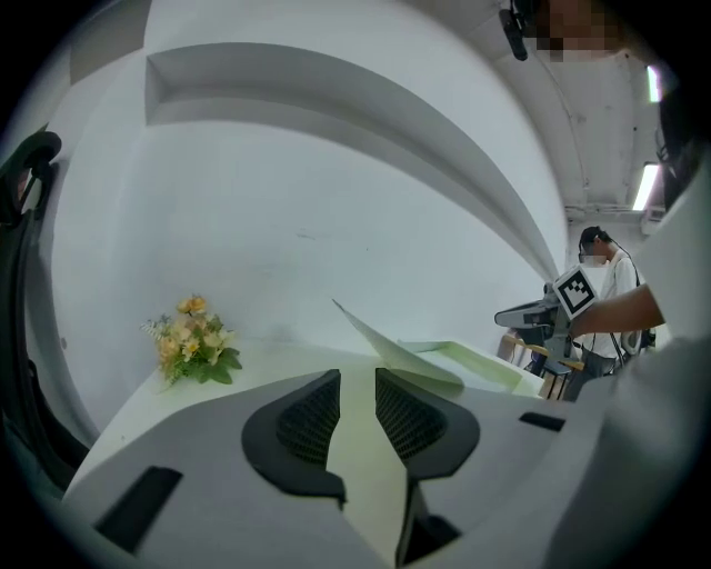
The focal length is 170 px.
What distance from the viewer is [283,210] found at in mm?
380

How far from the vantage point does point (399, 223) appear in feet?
1.675

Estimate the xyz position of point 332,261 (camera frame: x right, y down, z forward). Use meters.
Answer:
(-0.062, -0.062, 0.446)

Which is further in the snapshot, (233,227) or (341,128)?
(341,128)

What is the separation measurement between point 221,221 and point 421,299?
65.3cm

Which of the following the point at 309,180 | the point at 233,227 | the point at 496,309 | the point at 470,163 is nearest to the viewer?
the point at 233,227

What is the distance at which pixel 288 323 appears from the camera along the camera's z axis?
420 millimetres

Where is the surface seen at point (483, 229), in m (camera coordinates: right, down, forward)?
(0.651, -0.281, 0.709)

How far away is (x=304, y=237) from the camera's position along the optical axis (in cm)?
40.9

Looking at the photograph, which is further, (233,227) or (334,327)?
(334,327)

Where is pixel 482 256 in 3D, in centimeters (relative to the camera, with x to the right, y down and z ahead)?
(64.4, -14.5, 72.6)

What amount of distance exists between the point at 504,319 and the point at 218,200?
68.4cm

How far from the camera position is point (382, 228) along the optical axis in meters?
0.490

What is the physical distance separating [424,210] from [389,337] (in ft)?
1.522

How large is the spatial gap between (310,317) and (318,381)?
374mm

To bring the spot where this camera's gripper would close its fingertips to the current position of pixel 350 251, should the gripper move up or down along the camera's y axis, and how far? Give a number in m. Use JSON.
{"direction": "up", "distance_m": 0.145}

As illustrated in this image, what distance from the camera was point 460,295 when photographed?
2.239ft

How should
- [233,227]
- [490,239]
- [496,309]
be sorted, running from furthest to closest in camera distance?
[496,309], [490,239], [233,227]

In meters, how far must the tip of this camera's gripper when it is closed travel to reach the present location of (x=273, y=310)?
0.364

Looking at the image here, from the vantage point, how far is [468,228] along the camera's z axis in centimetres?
65.4

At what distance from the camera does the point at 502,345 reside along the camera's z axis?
3.373 feet

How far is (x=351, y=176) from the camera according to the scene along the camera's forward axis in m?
0.431

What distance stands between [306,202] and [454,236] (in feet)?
1.912

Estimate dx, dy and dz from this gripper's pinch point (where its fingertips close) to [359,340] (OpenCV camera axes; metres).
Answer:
(0.004, 0.122, 0.399)

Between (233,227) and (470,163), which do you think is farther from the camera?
(470,163)

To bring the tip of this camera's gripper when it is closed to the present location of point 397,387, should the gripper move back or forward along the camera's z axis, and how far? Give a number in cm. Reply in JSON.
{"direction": "back", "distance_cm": 3.1}

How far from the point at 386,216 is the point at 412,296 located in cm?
28.4
